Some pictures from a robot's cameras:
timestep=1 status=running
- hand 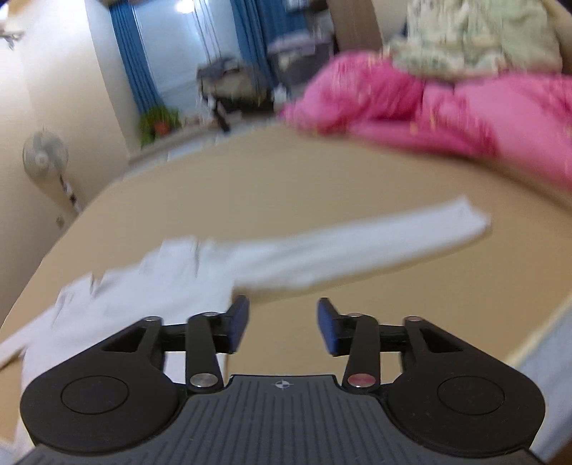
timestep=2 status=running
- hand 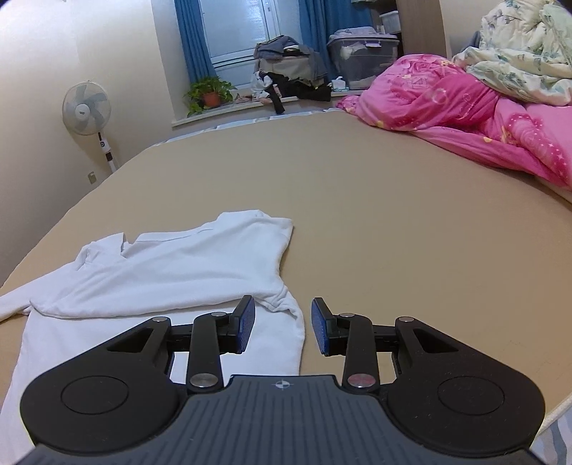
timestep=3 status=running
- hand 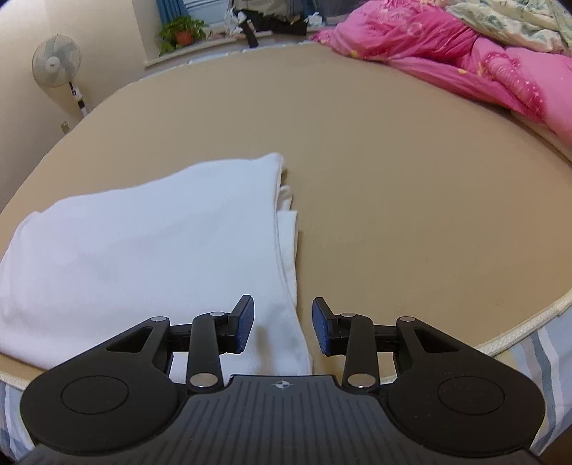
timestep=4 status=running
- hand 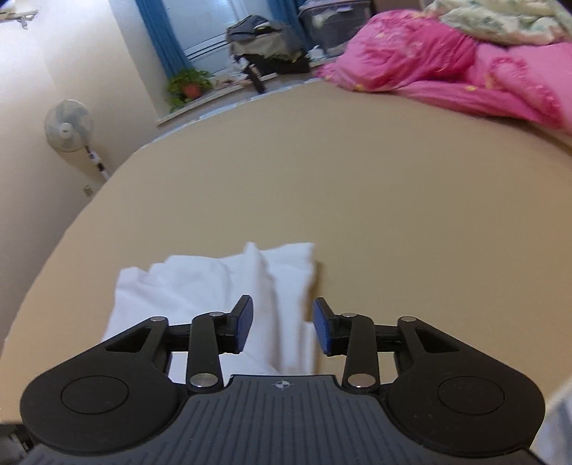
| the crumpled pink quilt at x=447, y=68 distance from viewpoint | 0.55 m |
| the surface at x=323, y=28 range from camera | 1.43 m |
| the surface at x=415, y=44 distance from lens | 0.57 m |
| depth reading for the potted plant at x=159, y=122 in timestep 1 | 1.96 m |
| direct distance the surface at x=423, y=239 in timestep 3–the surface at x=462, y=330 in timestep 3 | 0.10 m |
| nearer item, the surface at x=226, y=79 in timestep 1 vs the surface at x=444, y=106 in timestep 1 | the surface at x=444, y=106 in timestep 1 |
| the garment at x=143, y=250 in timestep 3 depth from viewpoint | 0.25 m |
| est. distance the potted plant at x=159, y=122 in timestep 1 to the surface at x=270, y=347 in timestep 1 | 2.26 m |
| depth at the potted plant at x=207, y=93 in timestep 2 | 1.93 m |
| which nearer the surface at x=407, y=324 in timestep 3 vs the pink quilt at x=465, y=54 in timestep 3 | the surface at x=407, y=324 in timestep 3 |
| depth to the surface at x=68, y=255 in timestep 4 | 0.58 m |
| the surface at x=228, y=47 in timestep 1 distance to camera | 2.03 m |
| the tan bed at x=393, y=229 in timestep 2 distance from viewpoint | 0.39 m |
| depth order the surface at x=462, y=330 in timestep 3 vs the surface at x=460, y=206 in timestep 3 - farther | the surface at x=460, y=206 in timestep 3 |
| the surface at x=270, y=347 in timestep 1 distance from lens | 0.31 m |
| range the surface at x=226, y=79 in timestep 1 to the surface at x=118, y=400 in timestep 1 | 2.24 m |
